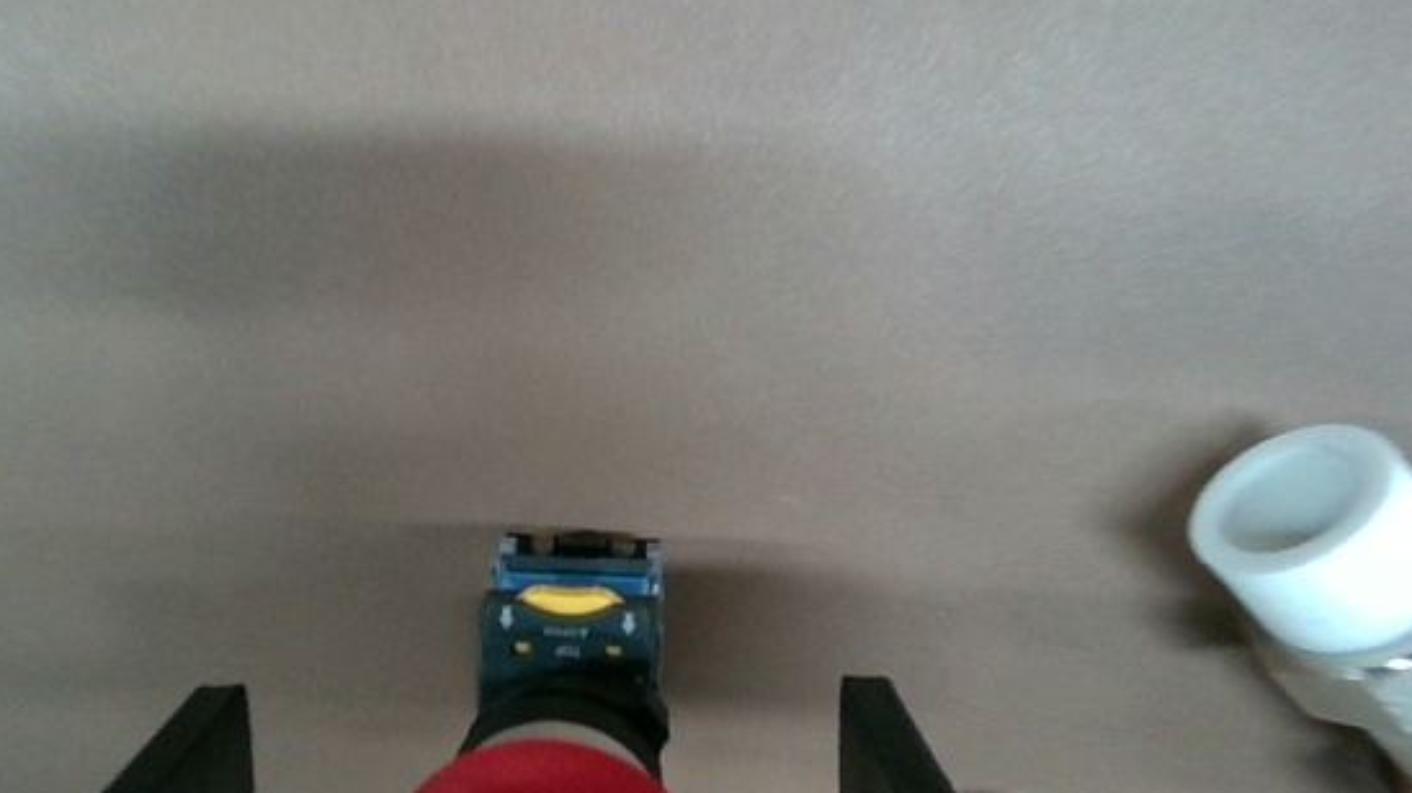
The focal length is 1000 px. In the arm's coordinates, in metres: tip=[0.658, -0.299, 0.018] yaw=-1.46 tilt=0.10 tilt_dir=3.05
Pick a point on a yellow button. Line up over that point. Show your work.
Yellow button: pixel (562, 601)
Where the gripper would land: (562, 624)
Offset right in the image ~ 0.003 m
Offset up in the image ~ 0.020 m
Image right, in the arm's axes = (cos(yaw), sin(yaw)) = (cos(-1.46), sin(-1.46)) = (0.111, -0.994)
Image up, in the arm's axes = (-sin(yaw), cos(yaw)) = (0.994, 0.111)
Move = offset right * image right + offset up * image up = 0.003 * (0.111, -0.994) + 0.020 * (0.994, 0.111) = (0.020, -0.001) m
Goal = tip + move = (0.658, -0.299) + (0.020, -0.001) = (0.678, -0.300) m
Distance to move = sqrt(0.020**2 + (-0.001)**2) = 0.02002 m
Lined up before the move (within 0.02 m)? 0.02002 >= 0.02, so no
